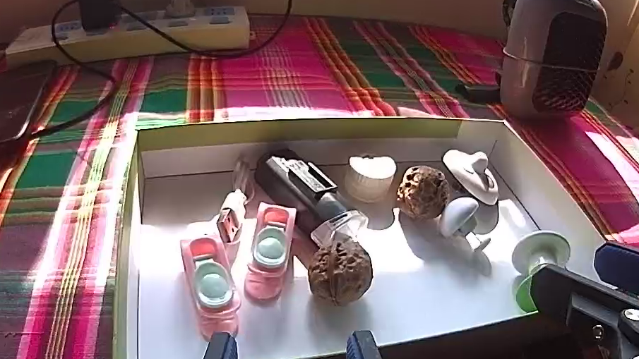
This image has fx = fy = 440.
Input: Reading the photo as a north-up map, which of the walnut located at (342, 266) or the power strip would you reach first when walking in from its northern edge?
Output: the power strip
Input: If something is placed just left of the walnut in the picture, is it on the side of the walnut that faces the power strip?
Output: yes
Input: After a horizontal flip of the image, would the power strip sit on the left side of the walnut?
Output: no
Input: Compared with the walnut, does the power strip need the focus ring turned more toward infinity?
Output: yes
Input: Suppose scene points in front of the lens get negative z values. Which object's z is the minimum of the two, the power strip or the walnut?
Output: the power strip
